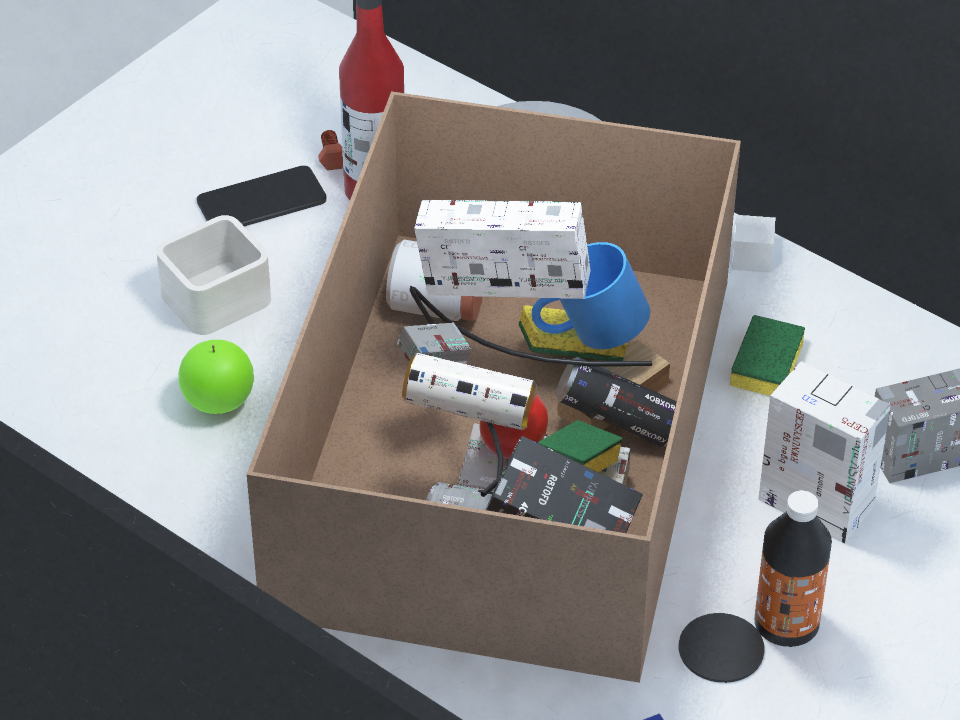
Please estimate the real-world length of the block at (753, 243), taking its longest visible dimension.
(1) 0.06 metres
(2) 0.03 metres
(1) 0.06 metres
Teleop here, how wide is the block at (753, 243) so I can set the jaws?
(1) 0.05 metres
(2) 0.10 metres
(1) 0.05 metres
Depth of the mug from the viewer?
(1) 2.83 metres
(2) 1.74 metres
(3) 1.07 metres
(1) 2.83 metres
